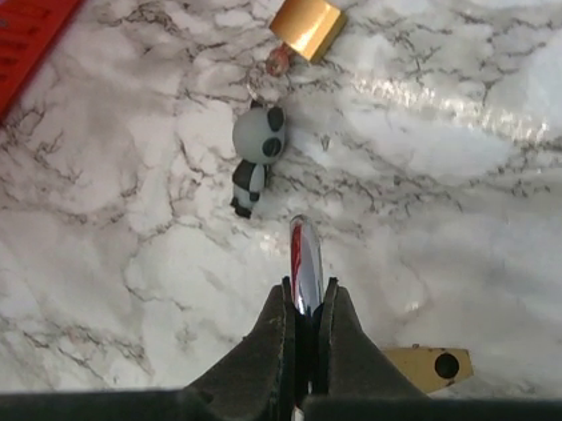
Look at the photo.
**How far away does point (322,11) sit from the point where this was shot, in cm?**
about 23.6 cm

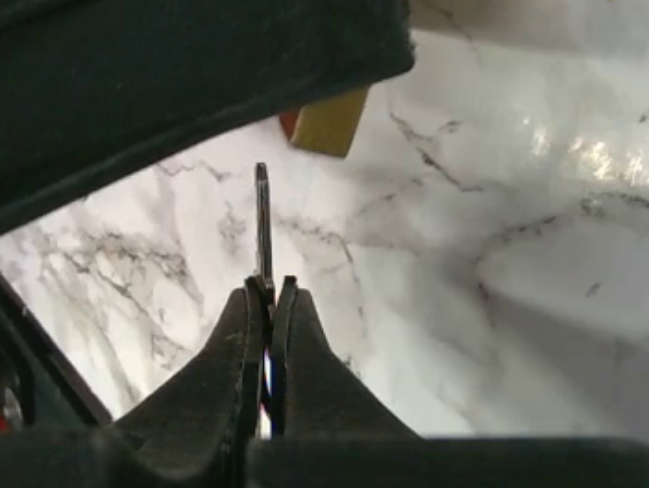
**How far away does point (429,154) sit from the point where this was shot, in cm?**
about 15.5 cm

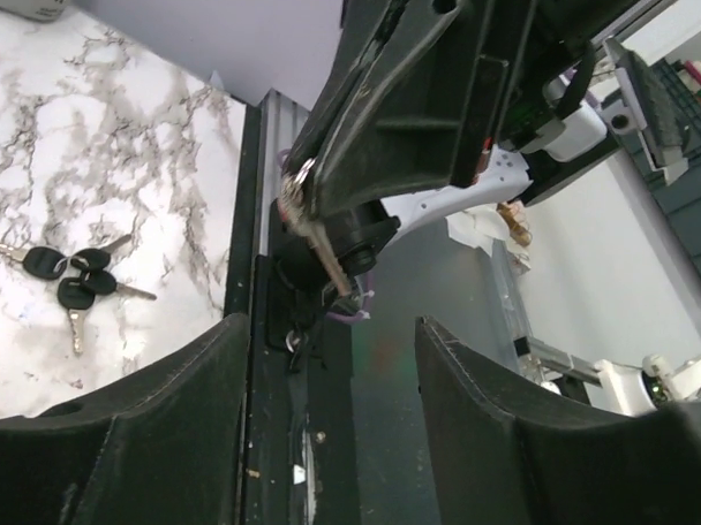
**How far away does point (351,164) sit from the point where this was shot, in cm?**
about 13.5 cm

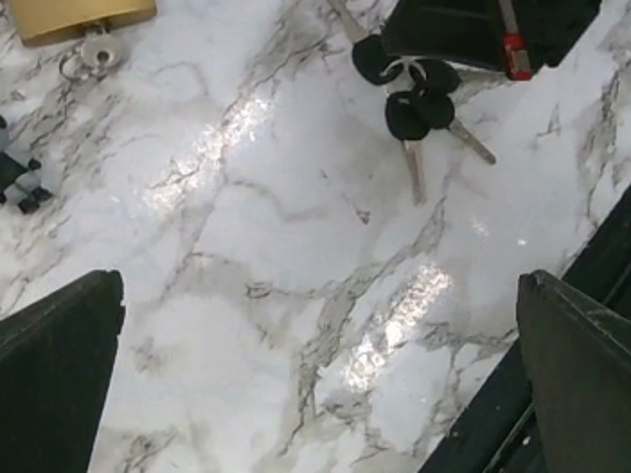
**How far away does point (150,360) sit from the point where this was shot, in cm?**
about 34.4 cm

